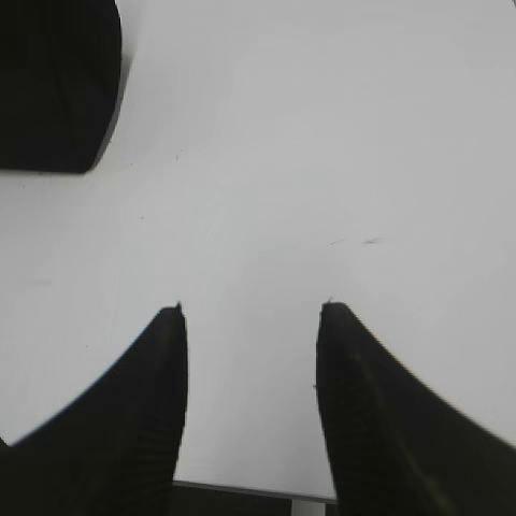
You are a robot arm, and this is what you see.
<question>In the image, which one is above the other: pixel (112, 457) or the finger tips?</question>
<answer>The finger tips.</answer>
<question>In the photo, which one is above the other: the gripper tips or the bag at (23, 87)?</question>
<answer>The bag at (23, 87).</answer>
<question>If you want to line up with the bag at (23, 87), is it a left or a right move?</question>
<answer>Left.</answer>
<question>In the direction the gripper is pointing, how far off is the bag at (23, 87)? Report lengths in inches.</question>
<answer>10.4 inches.</answer>
